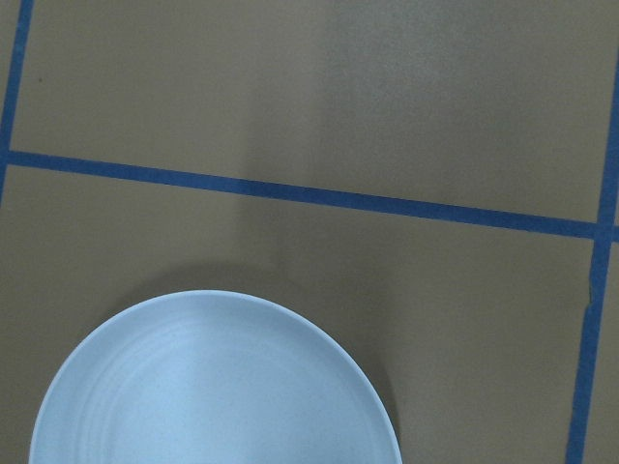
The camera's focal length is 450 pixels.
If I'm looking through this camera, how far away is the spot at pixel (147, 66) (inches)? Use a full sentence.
The estimated depth of the spot at pixel (147, 66) from the camera is 11.9 in.
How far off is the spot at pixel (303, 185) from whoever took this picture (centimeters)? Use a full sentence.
The estimated depth of the spot at pixel (303, 185) from the camera is 28.9 cm.
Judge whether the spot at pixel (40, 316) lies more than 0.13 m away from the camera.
Yes
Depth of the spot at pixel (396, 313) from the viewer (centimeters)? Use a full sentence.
The spot at pixel (396, 313) appears at a camera distance of 28.1 cm.
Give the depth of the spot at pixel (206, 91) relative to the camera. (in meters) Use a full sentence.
The z-distance from the camera to the spot at pixel (206, 91) is 0.298 m.
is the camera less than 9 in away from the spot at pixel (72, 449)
No
